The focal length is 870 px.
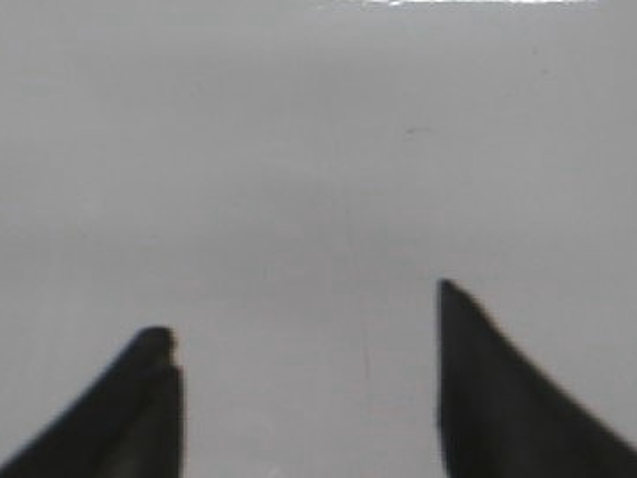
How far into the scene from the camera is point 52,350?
0.375m

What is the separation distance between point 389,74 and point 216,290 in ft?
0.372

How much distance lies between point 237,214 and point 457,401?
0.831ft

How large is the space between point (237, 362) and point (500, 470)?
0.284 m

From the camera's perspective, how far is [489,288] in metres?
0.355

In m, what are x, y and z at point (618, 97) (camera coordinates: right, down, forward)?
(0.115, -0.054, 0.333)

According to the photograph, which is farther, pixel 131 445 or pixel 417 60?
pixel 417 60

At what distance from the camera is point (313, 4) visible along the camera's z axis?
33.1 centimetres

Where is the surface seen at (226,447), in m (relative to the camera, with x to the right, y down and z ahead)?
(-0.039, 0.088, 0.380)

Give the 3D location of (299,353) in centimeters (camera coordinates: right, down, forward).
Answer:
(-0.8, 4.7, 36.7)

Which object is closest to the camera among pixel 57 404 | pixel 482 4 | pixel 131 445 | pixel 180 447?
pixel 131 445

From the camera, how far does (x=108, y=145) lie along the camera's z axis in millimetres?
350

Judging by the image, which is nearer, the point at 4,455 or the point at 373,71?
the point at 373,71

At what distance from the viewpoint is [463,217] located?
1.142ft

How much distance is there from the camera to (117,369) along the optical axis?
0.101m

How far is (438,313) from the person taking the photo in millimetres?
359

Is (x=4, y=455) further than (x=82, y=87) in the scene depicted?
Yes

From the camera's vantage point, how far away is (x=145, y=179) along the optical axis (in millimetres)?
353

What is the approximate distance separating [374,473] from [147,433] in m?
0.297

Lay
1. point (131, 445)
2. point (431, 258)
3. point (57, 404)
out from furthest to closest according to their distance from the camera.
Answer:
1. point (57, 404)
2. point (431, 258)
3. point (131, 445)

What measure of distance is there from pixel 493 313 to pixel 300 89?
11.9 cm

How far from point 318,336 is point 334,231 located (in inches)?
1.75

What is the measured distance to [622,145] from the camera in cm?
33.7
